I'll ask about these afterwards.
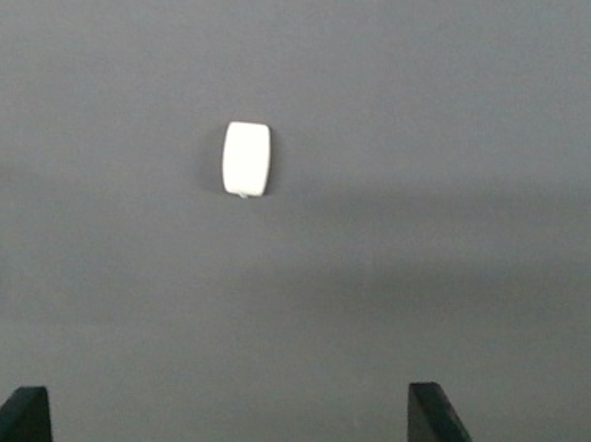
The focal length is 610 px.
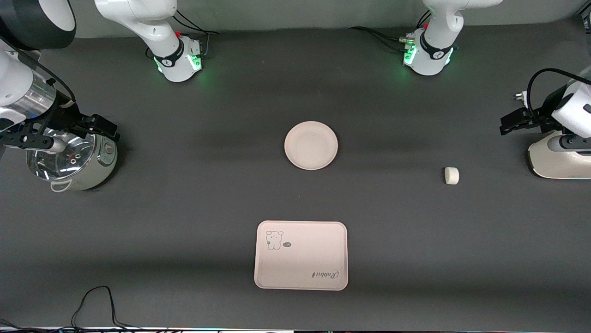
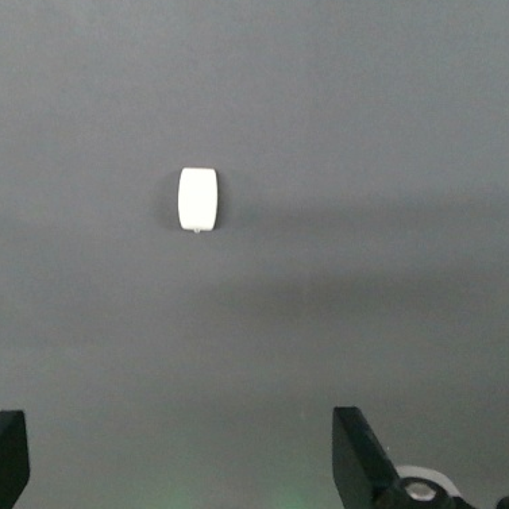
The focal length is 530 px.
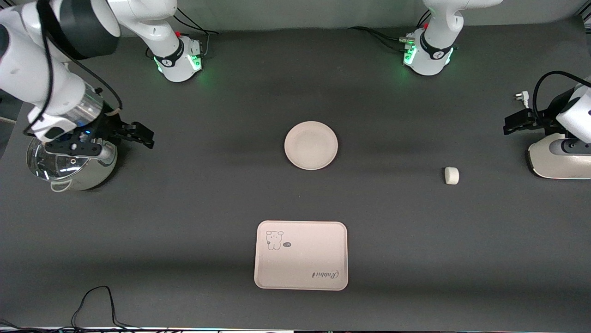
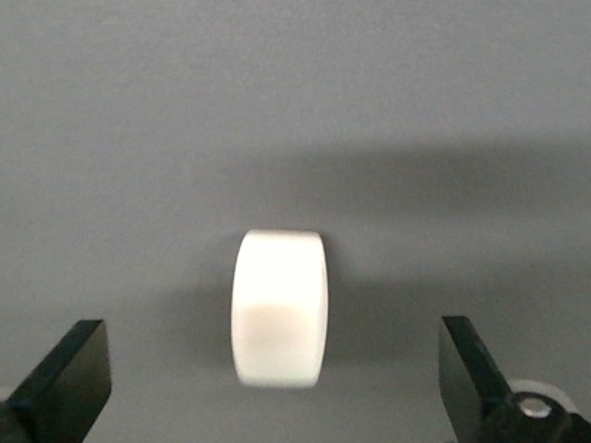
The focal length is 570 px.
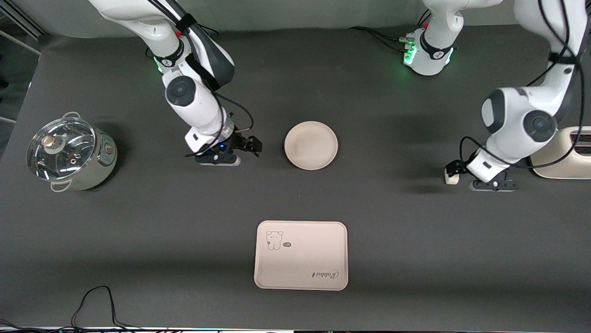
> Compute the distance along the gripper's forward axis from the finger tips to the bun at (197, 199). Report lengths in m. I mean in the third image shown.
0.356
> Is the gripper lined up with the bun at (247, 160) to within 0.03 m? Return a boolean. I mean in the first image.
False
